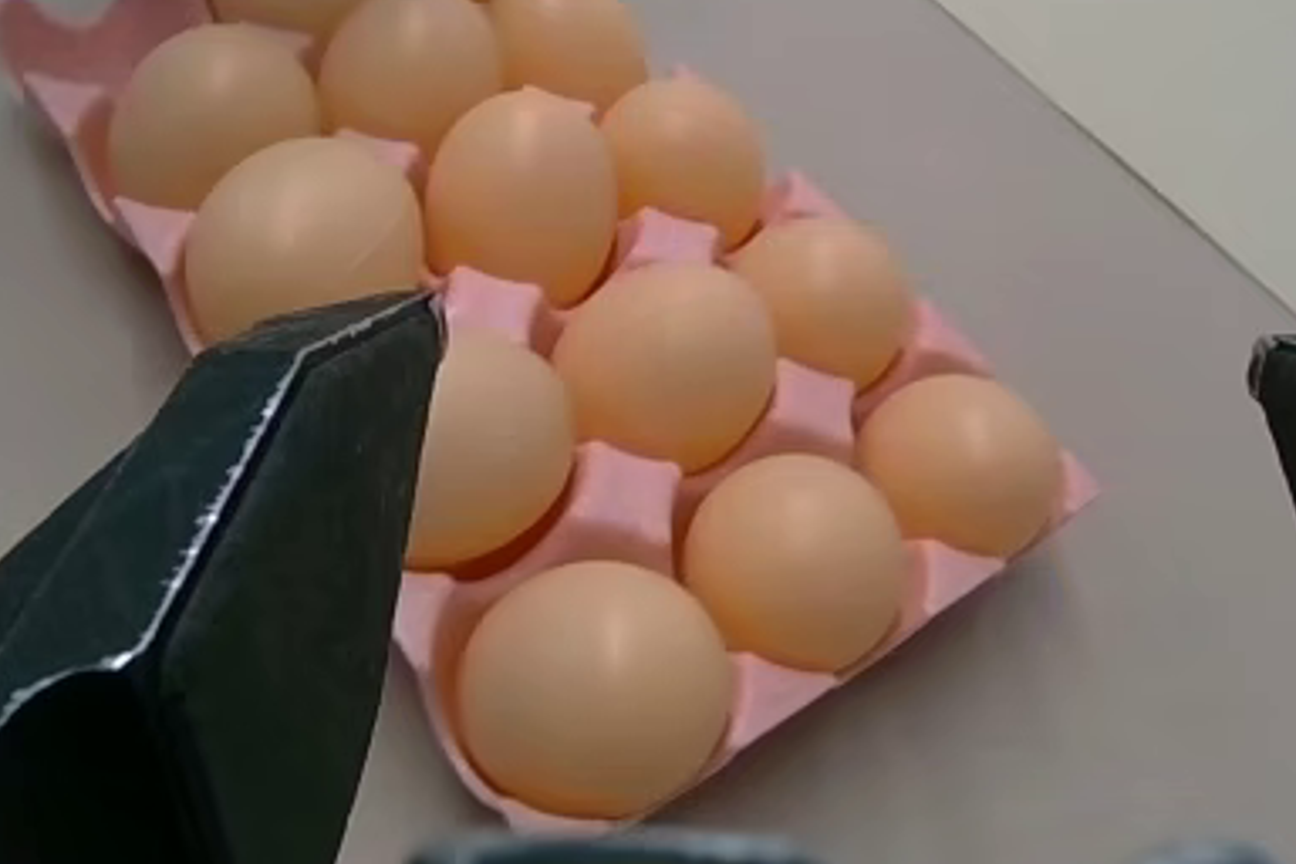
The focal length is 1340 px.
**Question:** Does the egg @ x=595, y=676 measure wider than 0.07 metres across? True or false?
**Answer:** false

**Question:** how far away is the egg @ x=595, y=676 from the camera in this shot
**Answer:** approx. 20.1 centimetres

